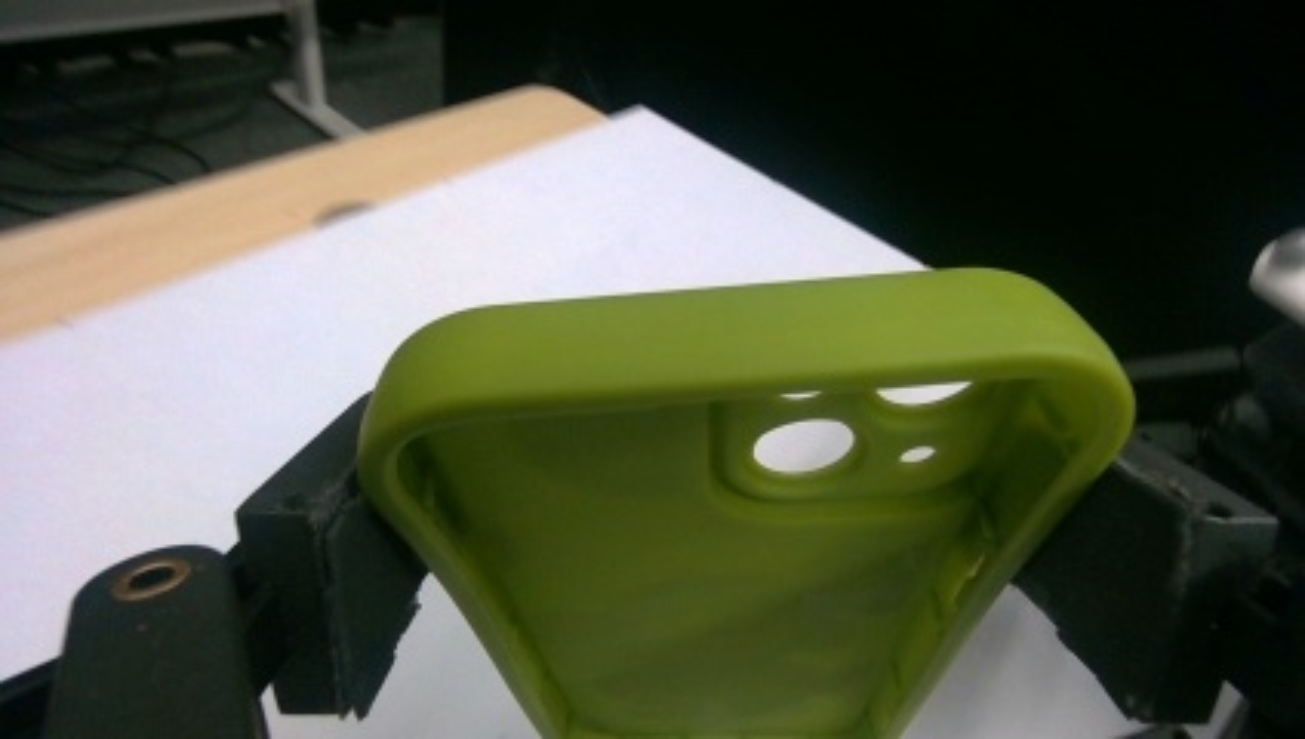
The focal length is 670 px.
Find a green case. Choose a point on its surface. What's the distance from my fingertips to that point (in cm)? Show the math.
Where the fingertips would meet: pixel (713, 408), depth ≈ 11.2 cm
Green case: pixel (703, 592), depth ≈ 9.7 cm
Ahead = object depth - fingertip depth = 9.7 - 11.2 = -1.5 cm
Right of the fingertips ≈ -0.3 cm
Down from the fingertips ≈ 2.6 cm
Total distance = √(ahead² + right² + down²) = √((-1.5)² + (-0.3)² + 2.6²) = 3.0 cm
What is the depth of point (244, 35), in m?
1.807
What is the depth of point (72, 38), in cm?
153.8
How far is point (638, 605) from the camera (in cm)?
9.9
